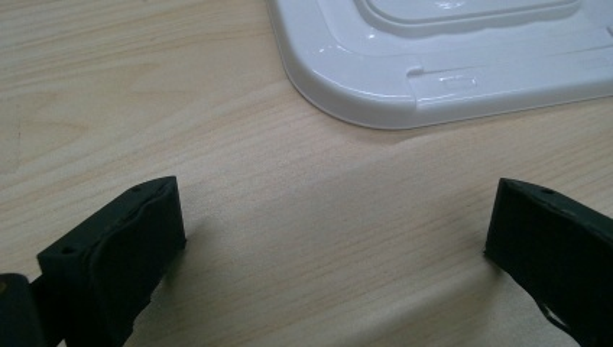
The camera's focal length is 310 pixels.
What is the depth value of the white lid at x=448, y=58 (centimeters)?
12.0 cm.
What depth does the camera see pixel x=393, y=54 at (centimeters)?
12.3 cm.
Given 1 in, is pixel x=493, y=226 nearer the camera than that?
No.
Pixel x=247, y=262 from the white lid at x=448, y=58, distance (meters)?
0.105 m.
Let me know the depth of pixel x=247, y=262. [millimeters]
98 mm.
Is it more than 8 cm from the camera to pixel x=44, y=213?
Yes.
